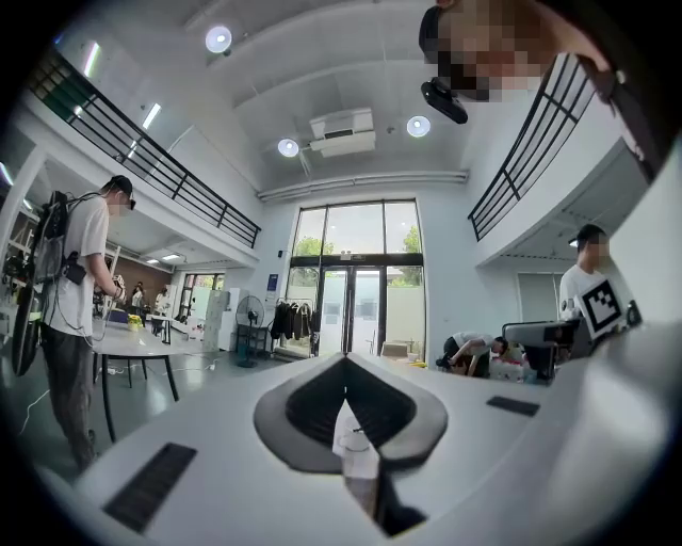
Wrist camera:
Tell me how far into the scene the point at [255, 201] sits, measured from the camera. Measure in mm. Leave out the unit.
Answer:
4475
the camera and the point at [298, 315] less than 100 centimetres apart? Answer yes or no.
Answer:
no
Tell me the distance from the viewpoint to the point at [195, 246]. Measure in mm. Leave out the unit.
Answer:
3084
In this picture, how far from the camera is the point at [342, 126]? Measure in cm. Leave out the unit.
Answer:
262.4
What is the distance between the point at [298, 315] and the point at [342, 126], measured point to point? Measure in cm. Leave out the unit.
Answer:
415.4
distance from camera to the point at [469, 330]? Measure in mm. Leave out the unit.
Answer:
2758
